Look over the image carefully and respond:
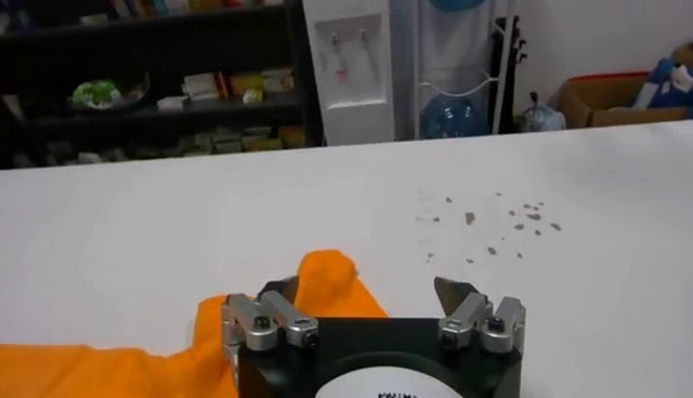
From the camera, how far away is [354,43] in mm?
1326

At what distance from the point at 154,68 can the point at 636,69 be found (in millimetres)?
2329

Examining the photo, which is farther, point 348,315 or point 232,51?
point 232,51

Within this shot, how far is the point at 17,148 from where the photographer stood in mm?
2065

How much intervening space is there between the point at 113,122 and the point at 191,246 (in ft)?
5.411

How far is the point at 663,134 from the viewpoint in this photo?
39.1 centimetres

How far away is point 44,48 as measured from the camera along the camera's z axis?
5.667 feet

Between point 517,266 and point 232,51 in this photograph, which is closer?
point 517,266

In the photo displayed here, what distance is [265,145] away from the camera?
71.87 inches

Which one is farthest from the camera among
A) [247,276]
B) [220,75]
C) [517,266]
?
[220,75]

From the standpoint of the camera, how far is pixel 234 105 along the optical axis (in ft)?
5.210

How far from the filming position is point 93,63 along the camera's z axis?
1.759 metres

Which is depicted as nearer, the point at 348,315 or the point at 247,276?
the point at 348,315

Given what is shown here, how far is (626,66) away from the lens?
1.648 metres

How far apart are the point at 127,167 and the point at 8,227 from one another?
0.140 meters

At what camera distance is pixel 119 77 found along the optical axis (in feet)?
5.886

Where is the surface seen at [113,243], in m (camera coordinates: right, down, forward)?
(-0.239, 0.044, 0.353)

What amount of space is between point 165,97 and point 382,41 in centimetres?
119.7

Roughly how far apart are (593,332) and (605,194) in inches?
6.28

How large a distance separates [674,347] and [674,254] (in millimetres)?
86

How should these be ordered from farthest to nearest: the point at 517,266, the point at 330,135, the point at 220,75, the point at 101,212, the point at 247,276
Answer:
the point at 220,75 → the point at 330,135 → the point at 101,212 → the point at 247,276 → the point at 517,266

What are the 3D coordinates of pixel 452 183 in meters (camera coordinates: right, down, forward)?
(0.105, -0.018, 0.367)

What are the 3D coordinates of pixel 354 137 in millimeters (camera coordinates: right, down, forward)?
(17, -272, 1541)
